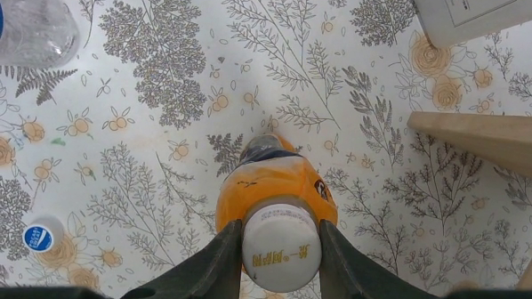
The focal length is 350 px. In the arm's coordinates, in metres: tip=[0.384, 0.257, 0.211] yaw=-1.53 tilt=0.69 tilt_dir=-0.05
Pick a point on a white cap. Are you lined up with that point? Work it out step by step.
White cap: pixel (281, 240)
Where the gripper would land if lowered straight down: (281, 227)
Gap right in the image ~ -0.001 m
Gap up in the image ~ 0.001 m
Image right, in the arm's axes = (cos(yaw), sin(yaw)) = (cos(-1.53), sin(-1.53)) = (0.041, -0.999)
Image up, in the arm's axes = (-sin(yaw), cos(yaw)) = (0.999, 0.041)
Move = gap right * image right + gap up * image up = -0.001 * (0.041, -0.999) + 0.001 * (0.999, 0.041) = (0.001, 0.001) m
Goal = tip + move = (0.384, 0.257) + (0.001, 0.001) = (0.385, 0.258) m
Length of the move = sqrt(0.001**2 + 0.001**2) = 0.001 m
Lined up (within 0.02 m)? 0.001 < 0.02, so yes
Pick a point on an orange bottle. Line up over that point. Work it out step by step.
Orange bottle: pixel (279, 197)
Where the gripper would land if lowered straight down: (281, 227)
Gap right in the image ~ -0.001 m
Gap up in the image ~ 0.012 m
Image right, in the arm's axes = (cos(yaw), sin(yaw)) = (cos(-1.53), sin(-1.53)) = (0.041, -0.999)
Image up, in the arm's axes = (-sin(yaw), cos(yaw)) = (0.999, 0.041)
Move = gap right * image right + gap up * image up = -0.001 * (0.041, -0.999) + 0.012 * (0.999, 0.041) = (0.012, 0.001) m
Goal = tip + move = (0.384, 0.257) + (0.012, 0.001) = (0.396, 0.258) m
Length of the move = sqrt(0.012**2 + 0.001**2) = 0.012 m
Lined up before moving (within 0.02 m)? 0.012 < 0.02, so yes
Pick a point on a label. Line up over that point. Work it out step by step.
Label: pixel (38, 238)
Where the gripper would land if lowered straight down: (281, 227)
Gap right in the image ~ -0.220 m
Gap up in the image ~ -0.065 m
Image right, in the arm's axes = (cos(yaw), sin(yaw)) = (cos(-1.53), sin(-1.53)) = (0.041, -0.999)
Image up, in the arm's axes = (-sin(yaw), cos(yaw)) = (0.999, 0.041)
Move = gap right * image right + gap up * image up = -0.220 * (0.041, -0.999) + (-0.065) * (0.999, 0.041) = (-0.074, 0.217) m
Goal = tip + move = (0.384, 0.257) + (-0.074, 0.217) = (0.310, 0.474) m
Length of the move = sqrt((-0.074)**2 + 0.217**2) = 0.229 m
Lined up before moving (within 0.02 m)? 0.229 >= 0.02, so no
